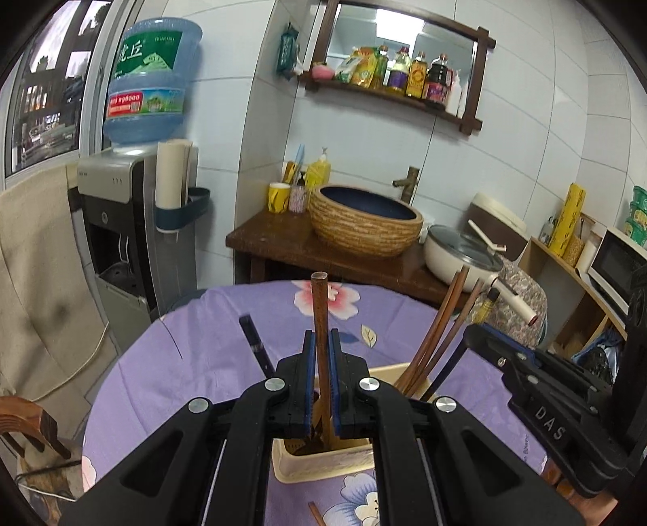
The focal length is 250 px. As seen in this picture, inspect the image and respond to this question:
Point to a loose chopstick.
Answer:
(314, 514)

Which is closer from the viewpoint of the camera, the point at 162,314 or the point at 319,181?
the point at 162,314

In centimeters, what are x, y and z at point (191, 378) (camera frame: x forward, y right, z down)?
(29.6, -18.9, 15.2)

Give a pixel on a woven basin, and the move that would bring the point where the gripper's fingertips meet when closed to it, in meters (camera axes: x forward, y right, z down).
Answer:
(364, 223), offset (0.515, 0.112, -0.165)

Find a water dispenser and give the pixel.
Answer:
(117,226)

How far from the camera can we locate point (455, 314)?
705mm

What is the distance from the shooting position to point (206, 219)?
0.761 meters

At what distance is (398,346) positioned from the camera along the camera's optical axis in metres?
0.446

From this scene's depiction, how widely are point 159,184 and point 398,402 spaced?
2.106 feet

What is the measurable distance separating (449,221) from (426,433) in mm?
1120

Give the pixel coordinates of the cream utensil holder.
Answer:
(323,465)

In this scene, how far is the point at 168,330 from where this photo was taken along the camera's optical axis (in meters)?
0.350

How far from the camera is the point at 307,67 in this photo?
761mm

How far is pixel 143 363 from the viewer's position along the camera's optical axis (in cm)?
28.5

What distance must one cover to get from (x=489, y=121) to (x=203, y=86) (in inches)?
43.80

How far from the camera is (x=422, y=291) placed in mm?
668

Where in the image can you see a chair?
[28, 428]

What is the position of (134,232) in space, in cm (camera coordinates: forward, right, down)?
(49.3, -48.2, -10.3)

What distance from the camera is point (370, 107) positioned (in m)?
0.838

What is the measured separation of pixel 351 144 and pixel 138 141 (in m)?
0.794

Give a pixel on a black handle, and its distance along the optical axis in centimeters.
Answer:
(255, 341), 14.2 centimeters

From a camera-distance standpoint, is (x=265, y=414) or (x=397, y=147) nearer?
(x=265, y=414)
